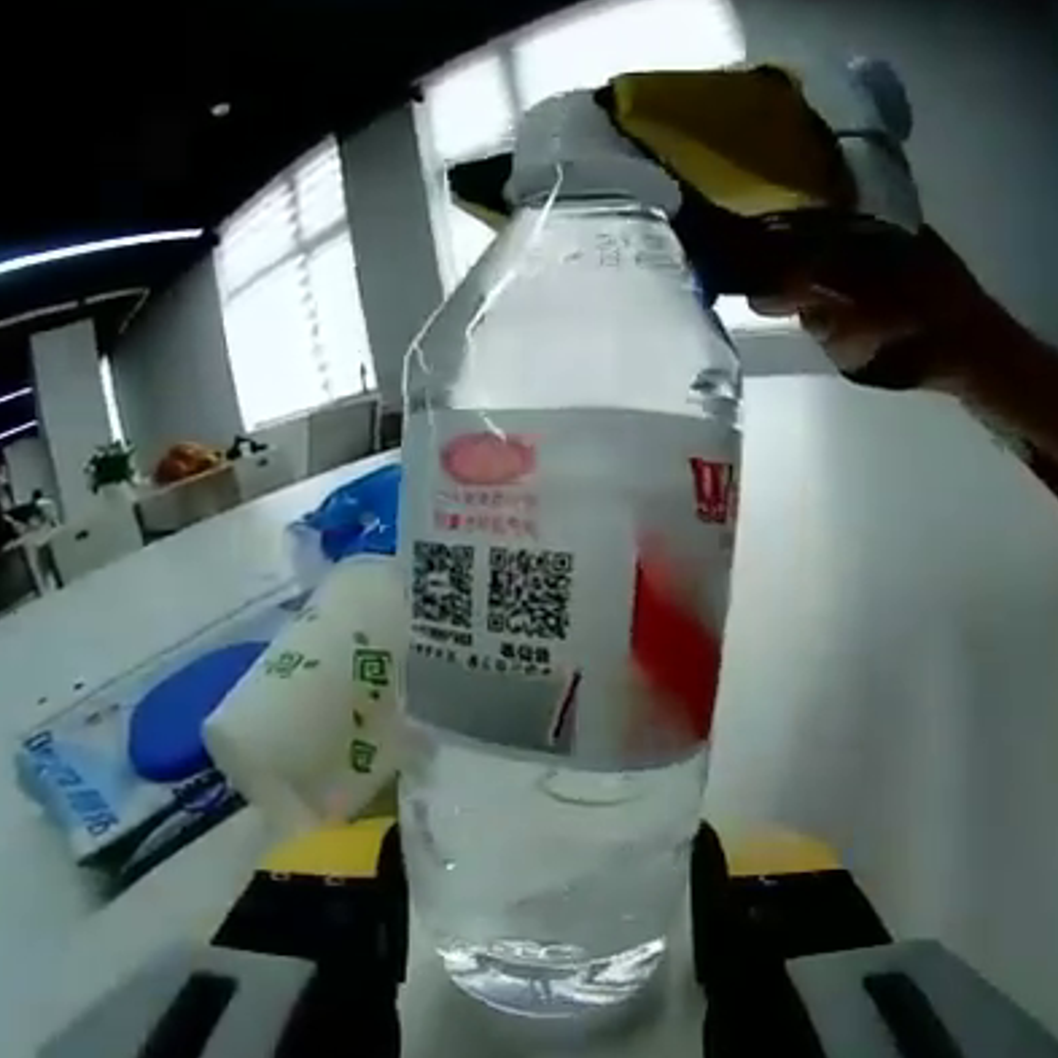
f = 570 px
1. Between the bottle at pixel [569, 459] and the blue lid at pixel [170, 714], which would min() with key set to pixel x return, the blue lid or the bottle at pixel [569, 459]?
the blue lid
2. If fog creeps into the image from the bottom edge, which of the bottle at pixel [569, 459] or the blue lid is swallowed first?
the blue lid
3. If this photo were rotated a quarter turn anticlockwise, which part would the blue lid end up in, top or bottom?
bottom
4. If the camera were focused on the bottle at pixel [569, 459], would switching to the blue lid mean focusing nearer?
no
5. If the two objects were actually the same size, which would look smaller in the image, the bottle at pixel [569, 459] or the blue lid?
the blue lid
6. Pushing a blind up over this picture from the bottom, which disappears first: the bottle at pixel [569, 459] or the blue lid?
the blue lid
